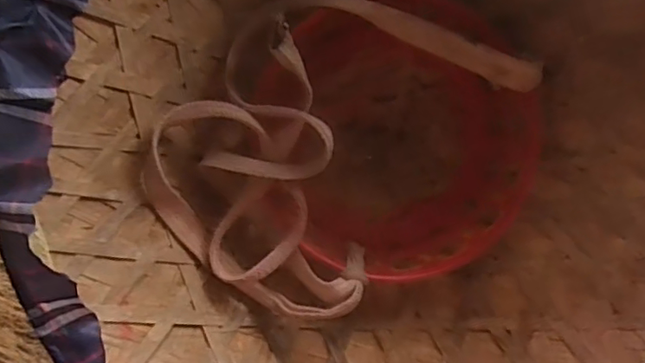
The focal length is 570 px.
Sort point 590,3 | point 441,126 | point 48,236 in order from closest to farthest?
point 48,236 < point 590,3 < point 441,126

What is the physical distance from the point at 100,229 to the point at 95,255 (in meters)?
0.015

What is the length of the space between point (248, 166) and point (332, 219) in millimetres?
92

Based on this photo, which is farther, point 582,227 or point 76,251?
point 582,227

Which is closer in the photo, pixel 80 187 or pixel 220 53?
pixel 80 187

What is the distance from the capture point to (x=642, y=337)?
0.334m

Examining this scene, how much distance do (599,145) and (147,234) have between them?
28.8cm

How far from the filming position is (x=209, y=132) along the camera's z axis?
0.364 m

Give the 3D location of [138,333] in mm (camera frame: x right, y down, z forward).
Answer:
(-105, 86, 324)

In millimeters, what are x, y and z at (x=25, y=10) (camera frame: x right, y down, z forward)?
(-145, -83, 277)

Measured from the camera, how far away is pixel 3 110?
282 millimetres

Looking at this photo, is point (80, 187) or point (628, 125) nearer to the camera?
point (80, 187)

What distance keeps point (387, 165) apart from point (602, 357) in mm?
194

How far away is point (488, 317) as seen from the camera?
376 mm

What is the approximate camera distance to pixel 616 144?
355mm

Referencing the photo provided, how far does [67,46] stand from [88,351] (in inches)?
6.27

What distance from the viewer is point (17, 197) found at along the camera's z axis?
0.280m

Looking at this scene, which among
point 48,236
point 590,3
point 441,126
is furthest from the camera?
point 441,126

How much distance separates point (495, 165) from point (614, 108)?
0.083 meters

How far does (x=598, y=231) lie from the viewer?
1.174ft

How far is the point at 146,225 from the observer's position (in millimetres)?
340

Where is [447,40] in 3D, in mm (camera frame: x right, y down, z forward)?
(74, -84, 334)

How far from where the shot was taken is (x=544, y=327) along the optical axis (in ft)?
1.187
